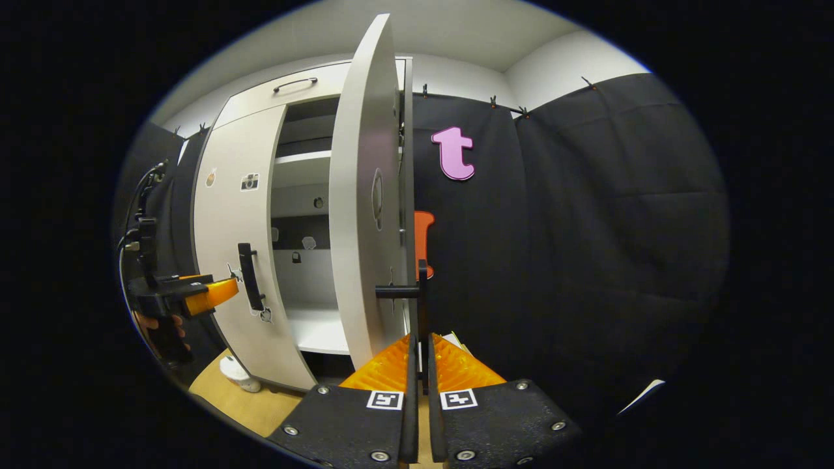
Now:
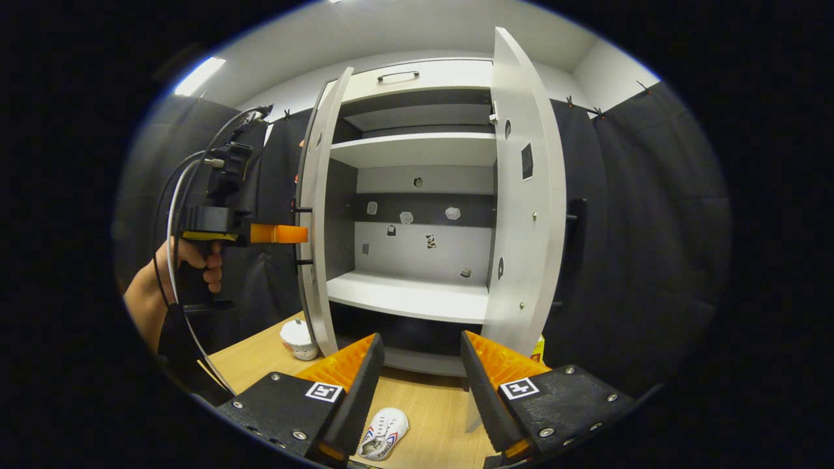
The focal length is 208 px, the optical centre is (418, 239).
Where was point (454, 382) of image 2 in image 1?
hidden
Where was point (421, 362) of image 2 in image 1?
hidden
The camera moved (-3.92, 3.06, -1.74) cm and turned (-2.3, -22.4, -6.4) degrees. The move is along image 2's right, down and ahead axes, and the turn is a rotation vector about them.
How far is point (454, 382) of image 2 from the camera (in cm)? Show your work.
Same point in image 1: hidden, so can't triangulate
Depth ≈ 34.8 cm
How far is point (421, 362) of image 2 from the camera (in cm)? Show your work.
Same point in image 1: hidden, so can't triangulate
Depth ≈ 40.8 cm
